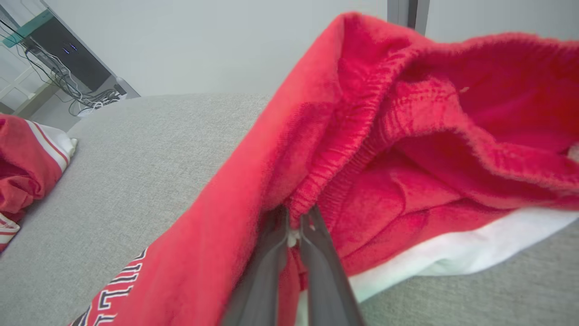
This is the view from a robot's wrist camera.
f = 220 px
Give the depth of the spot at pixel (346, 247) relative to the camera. approx. 0.11 m
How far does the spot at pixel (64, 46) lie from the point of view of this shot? approx. 1.29 m
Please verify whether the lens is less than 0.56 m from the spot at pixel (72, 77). no
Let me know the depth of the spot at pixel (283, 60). approx. 0.54 m
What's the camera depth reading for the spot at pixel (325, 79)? approx. 0.08 m
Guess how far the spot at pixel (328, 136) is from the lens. approx. 0.09 m
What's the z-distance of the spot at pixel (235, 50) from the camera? approx. 0.57 m
